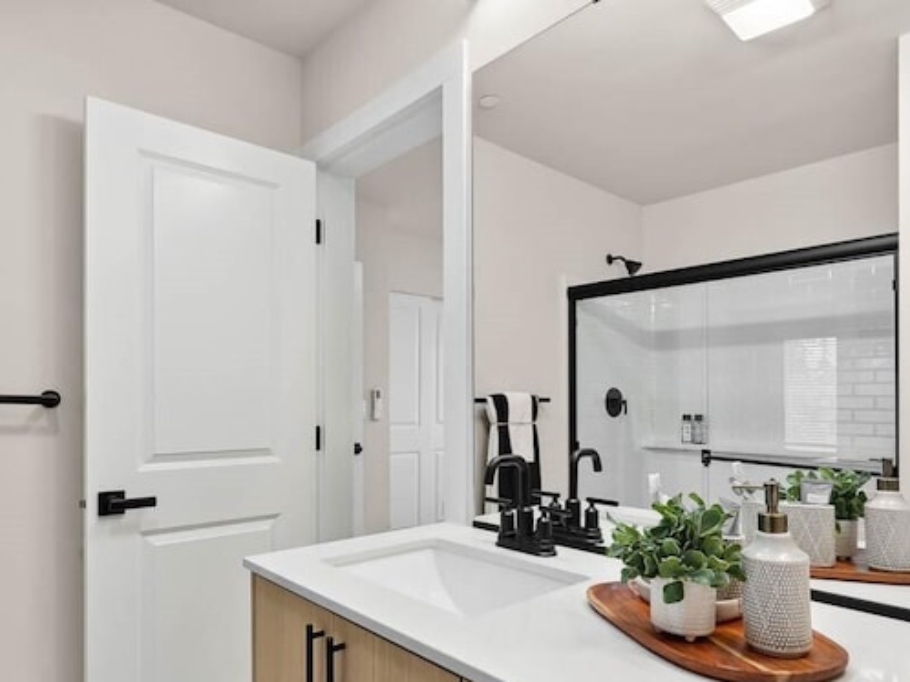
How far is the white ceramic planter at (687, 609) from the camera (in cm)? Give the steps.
Endpoints: (649, 610), (716, 610)
Physical span: about 8.8 cm
Span in pixels = 716 - 649 = 67 px
Focal length: about 620 px
Distance = focal length * physical span / span in pixels = 620 * 8.8 / 67 = 81.4 cm
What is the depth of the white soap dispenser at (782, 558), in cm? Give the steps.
Endpoints: (771, 481), (781, 658)
Physical span: about 22.0 cm
Span in pixels = sqrt((781 - 771)^2 + (658 - 481)^2) = 177 px
Distance = focal length * physical span / span in pixels = 620 * 22.0 / 177 = 77.1 cm
